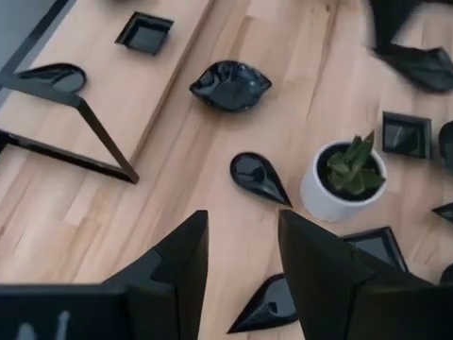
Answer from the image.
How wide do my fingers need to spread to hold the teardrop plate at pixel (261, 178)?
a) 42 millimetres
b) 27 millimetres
a)
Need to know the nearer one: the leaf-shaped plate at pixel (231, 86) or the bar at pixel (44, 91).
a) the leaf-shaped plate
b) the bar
b)
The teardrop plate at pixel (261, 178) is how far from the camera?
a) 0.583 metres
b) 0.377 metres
b)
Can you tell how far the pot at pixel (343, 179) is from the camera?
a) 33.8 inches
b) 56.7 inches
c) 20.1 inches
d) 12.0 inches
d)
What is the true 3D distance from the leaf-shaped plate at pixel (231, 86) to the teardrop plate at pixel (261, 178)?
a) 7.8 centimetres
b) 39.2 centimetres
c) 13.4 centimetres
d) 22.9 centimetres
c)
